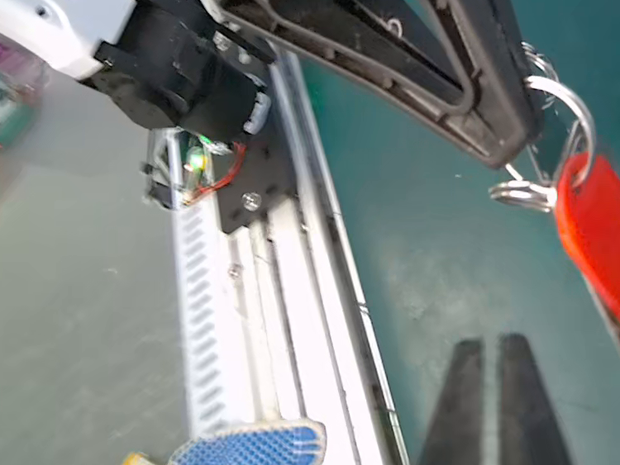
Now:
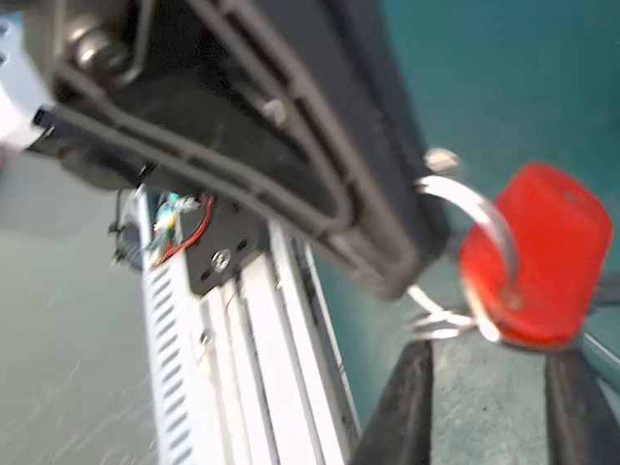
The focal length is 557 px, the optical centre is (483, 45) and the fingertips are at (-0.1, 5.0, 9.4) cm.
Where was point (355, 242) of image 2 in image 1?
[470, 124]
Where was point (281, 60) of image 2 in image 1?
out of view
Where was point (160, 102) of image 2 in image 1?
[307, 12]
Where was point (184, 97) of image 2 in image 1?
[325, 10]
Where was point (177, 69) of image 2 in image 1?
out of view
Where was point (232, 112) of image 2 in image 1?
[362, 25]
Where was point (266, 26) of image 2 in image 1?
out of view
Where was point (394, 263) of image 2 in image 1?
[504, 139]
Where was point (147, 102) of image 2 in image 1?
[297, 10]
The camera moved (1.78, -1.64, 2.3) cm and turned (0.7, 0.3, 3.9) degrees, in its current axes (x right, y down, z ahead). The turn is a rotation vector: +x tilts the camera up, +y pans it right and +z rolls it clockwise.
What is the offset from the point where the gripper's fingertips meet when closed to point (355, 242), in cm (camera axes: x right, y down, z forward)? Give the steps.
Same point in image 1: (470, 124)
Lens distortion: small
Corrected for the turn = (470, 124) rotated by (-0.7, -0.3, -3.9) degrees = (473, 132)
Parallax in x = 473 − 355 = 118 px
Pixels from centre = 473 − 483 = -10 px
Depth = (focal length × move right − pixels from centre × move ahead) ÷ parallax = (557 × 1.78 − (-10) × 2.3) ÷ 118 = (991.46 − (-23)) ÷ 118 = 1014.46 ÷ 118 = 8.6 cm
Right of the camera ≈ -2.0 cm
Down from the camera ≈ 2.8 cm
From the fingertips = (right, down, depth) − fingertips = (-2.0, 2.8, 8.6) − (-0.1, 5.0, 9.4) = (-1.9, -2.2, -0.8) cm
If I closed now, would that point be between the fingertips? no
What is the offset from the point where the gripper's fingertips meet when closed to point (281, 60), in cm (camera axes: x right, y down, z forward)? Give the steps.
Same point in image 1: out of view, so can't triangulate
Estimated depth ≈ 8.6 cm
Right of the camera = (x − centre x) × depth ÷ focal length = (281 − 483) × 8.6 ÷ 557 = -3.1 cm
Down from the camera = (y − centre y) × depth ÷ focal length = (60 − 45) × 8.6 ÷ 557 = 0.2 cm
From the fingertips = (right, down, depth) − fingertips = (-3.1, 0.2, 8.6) − (-0.1, 5.0, 9.4) = (-3.0, -4.8, -0.8) cm
If I closed now, would that point be between the fingertips? no
